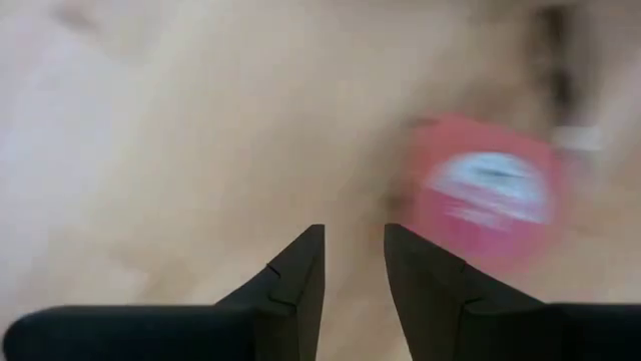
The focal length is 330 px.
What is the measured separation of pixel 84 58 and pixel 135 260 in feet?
0.30

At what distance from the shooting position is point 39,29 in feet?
0.44

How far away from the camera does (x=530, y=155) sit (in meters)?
0.14

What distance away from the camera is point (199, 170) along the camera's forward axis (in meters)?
0.14

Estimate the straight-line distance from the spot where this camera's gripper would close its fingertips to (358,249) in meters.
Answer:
0.04

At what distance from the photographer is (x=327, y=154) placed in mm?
140

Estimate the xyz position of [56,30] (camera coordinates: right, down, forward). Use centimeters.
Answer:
(-11.2, -6.4, 13.5)

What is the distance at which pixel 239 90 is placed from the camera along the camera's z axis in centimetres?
13.7

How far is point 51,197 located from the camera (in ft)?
0.48

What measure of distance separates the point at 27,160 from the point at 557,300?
247 millimetres

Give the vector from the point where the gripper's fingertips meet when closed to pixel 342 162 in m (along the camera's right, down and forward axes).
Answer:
(-0.002, -0.028, 0.030)

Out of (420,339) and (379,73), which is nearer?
(420,339)

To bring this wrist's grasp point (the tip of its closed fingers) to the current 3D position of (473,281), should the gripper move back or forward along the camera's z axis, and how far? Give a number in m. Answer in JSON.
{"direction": "back", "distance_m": 0.043}

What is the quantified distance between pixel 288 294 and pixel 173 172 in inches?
4.07

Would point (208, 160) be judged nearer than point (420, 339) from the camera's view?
No

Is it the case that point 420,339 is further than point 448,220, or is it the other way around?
point 448,220

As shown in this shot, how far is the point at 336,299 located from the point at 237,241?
2.05 inches

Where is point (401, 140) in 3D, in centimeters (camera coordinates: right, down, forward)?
(3.3, -1.8, 13.8)

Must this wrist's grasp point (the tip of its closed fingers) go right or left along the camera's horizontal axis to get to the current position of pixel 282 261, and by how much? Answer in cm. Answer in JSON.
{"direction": "left", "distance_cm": 1.9}

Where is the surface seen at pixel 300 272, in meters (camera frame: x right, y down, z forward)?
(-0.005, 0.019, 0.071)

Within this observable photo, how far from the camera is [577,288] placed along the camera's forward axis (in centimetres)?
14.5

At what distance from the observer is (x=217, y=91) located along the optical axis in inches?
5.39

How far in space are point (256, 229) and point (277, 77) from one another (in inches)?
2.60

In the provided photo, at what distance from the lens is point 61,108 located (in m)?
0.14
